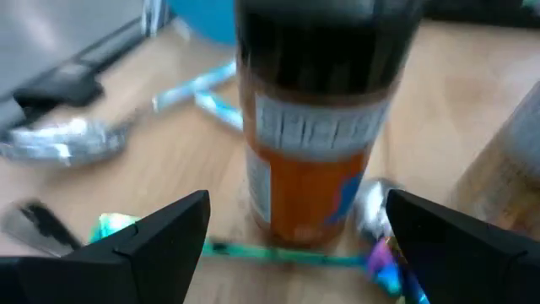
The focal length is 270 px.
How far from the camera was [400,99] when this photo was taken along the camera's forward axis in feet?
0.669

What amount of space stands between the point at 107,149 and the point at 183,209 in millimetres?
95

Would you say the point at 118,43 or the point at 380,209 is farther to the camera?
the point at 118,43

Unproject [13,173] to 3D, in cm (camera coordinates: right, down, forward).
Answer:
(-14.2, 1.1, 14.9)

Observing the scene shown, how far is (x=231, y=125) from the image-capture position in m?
0.178

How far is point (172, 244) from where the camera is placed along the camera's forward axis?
0.248 ft

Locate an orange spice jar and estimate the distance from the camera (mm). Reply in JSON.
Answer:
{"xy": [325, 127], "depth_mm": 64}

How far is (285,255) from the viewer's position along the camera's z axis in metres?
0.116

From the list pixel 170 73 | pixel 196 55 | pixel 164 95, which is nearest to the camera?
pixel 164 95

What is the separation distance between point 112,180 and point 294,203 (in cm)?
11.0

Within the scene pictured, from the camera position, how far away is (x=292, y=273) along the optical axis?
11.3 centimetres

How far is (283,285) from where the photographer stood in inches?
4.33

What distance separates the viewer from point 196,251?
0.093 m

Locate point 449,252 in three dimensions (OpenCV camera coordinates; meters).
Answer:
(0.049, 0.027, 0.074)

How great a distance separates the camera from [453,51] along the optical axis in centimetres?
26.2

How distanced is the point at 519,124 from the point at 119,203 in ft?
0.559

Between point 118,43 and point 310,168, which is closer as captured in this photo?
point 310,168

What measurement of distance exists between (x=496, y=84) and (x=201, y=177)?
0.245 m
